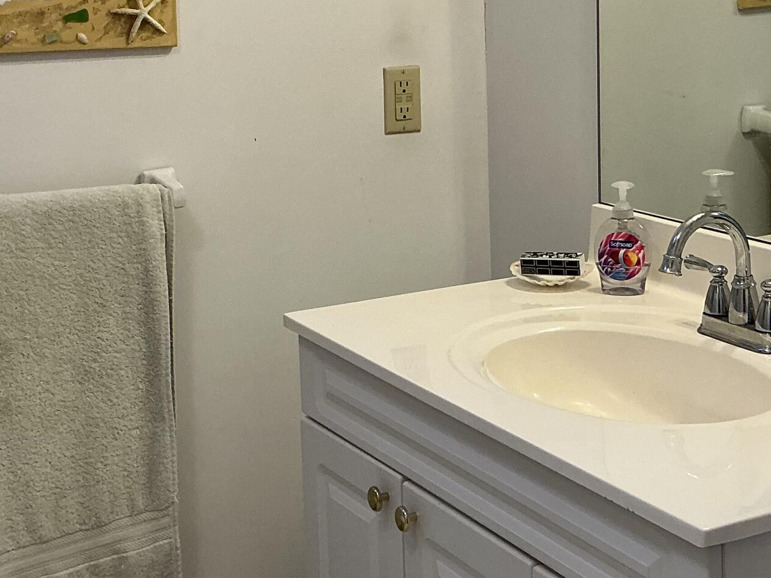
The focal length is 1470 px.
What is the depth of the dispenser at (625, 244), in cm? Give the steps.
Edges: (622, 180), (622, 294)
True span ≈ 16.5 cm
Span in pixels = 294 − 180 = 114 px
Distance = focal length × true span / span in pixels = 1470 × 16.5 / 114 = 212.8 cm
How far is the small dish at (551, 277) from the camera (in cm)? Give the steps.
Edges: (510, 274), (582, 272)
True span ≈ 10.8 cm
Span in pixels = √((582 − 510)² + (274 − 272)²) = 72 px
Distance = focal length × true span / span in pixels = 1470 × 10.8 / 72 = 220.5 cm
